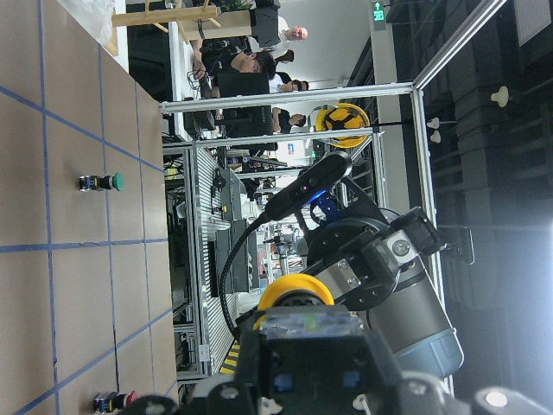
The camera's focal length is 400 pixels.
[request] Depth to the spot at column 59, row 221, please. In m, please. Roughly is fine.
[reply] It's roughly 0.73 meters from the lens.
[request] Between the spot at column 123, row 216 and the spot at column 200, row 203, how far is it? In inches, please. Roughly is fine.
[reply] Roughly 42 inches in a straight line.
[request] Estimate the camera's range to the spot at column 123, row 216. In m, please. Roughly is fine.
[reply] Roughly 1.03 meters.
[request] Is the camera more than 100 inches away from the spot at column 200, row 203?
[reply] nope
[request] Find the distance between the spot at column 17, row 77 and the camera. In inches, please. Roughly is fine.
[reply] I'd estimate 25 inches.
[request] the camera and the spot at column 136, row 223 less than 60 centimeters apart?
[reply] nope
